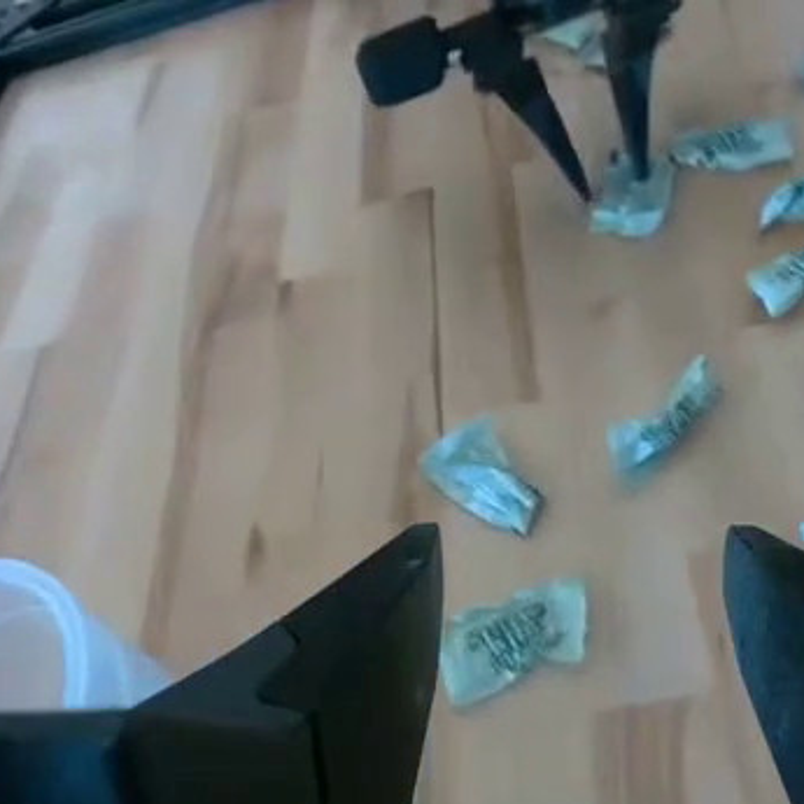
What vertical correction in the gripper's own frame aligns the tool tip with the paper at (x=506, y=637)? Down by 0.103 m
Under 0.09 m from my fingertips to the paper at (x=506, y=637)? No
